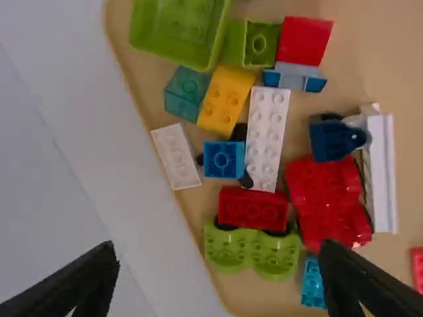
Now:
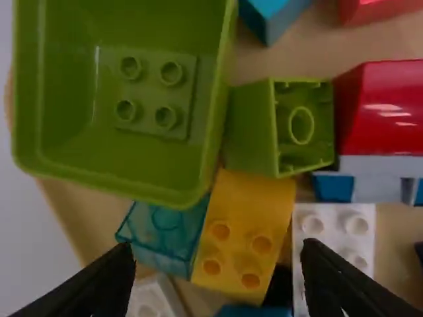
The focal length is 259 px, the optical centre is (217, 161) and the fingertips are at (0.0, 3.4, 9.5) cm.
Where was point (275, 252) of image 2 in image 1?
[240, 105]
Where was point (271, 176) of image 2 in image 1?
[241, 66]
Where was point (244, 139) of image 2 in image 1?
[231, 48]
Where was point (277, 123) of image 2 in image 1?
[246, 39]
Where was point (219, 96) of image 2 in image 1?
[223, 23]
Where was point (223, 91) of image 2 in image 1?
[225, 21]
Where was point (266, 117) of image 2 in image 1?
[242, 35]
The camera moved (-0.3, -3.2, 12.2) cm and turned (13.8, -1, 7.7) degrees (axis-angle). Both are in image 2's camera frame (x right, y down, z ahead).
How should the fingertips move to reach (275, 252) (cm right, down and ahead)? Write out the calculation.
Same point in image 1: (240, 105)
Lens distortion: small
With the camera's turn undone = (240, 105) rotated by (-13.8, 1, -7.7) degrees = (241, 165)
Disparity in y = 165 - 252 = -87 px
Pixels from centre = 165 - 161 = 4 px
Depth = (focal length * move down - pixels from centre * move ahead) / disparity = (259 * (-3.2) - 4 * 12.2) / (-87) = (-828.8 - 48.8) / (-87) = -877.6 / (-87) = 10.1 cm
Right of the camera = (x - centre x) * depth / focal length = (275 - 217) * 10.1 / 259 = 2.3 cm
Down from the camera = (y - centre y) * depth / focal length = (252 - 161) * 10.1 / 259 = 3.5 cm
Offset = (right, down, depth) - fingertips = (2.3, 3.5, 10.1) - (0.0, 3.4, 9.5) = (2.3, 0.1, 0.6) cm
Between the fingers? maybe
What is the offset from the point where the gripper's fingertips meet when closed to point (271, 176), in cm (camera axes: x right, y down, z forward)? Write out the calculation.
Same point in image 1: (241, 66)
Lens distortion: small
With the camera's turn undone = (241, 66) rotated by (-13.8, 1, -7.7) degrees = (236, 129)
Disparity in y = 129 - 176 = -47 px
Pixels from centre = 129 - 161 = -32 px
Depth = (focal length * move down - pixels from centre * move ahead) / disparity = (259 * (-3.2) - (-32) * 12.2) / (-47) = (-828.8 - (-390.4)) / (-47) = -438.4 / (-47) = 9.3 cm
Right of the camera = (x - centre x) * depth / focal length = (271 - 217) * 9.3 / 259 = 1.9 cm
Down from the camera = (y - centre y) * depth / focal length = (176 - 161) * 9.3 / 259 = 0.5 cm
Offset = (right, down, depth) - fingertips = (1.9, 0.5, 9.3) - (0.0, 3.4, 9.5) = (1.9, -2.9, -0.2) cm
Between the fingers? no
